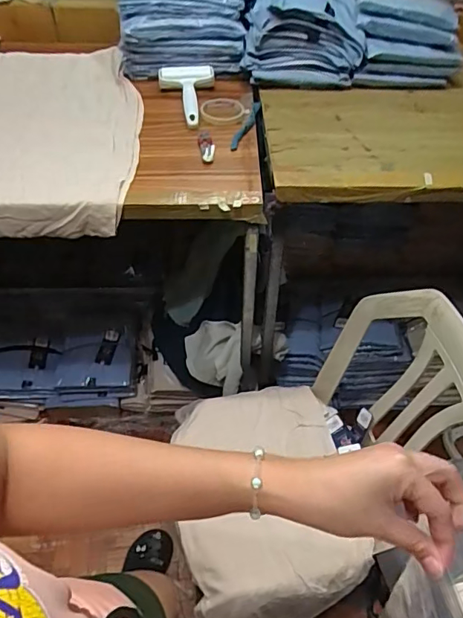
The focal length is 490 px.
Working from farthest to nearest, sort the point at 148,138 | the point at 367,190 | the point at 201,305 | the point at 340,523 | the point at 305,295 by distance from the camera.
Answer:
the point at 305,295 → the point at 201,305 → the point at 148,138 → the point at 367,190 → the point at 340,523

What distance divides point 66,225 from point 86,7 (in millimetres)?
766

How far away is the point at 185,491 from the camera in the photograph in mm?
336

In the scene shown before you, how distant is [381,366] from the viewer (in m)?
1.40

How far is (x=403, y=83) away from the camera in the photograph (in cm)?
107.7

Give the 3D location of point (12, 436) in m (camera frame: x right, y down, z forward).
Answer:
(-0.155, 0.090, 0.349)

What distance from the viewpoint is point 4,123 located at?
3.217 ft

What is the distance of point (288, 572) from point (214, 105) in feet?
2.99

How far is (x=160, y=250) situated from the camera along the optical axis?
169.1 centimetres

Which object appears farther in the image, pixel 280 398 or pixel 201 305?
pixel 201 305

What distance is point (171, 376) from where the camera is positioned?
1.38m

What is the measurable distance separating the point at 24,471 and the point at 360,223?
3.980ft

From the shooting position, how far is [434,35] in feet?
3.42

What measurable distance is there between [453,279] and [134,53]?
43.30 inches

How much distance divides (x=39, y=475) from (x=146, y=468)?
0.07 meters

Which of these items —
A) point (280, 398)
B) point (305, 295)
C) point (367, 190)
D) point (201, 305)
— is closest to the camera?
point (367, 190)

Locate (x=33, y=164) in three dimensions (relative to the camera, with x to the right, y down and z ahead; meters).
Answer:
(-0.352, -0.256, 0.899)

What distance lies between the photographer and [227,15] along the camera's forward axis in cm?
107.9

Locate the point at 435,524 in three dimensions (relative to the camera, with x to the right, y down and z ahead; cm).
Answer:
(13.5, 14.4, 31.7)

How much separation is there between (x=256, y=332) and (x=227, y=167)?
1.451ft

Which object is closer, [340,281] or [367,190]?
[367,190]

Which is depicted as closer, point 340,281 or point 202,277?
point 202,277

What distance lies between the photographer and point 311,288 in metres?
1.47
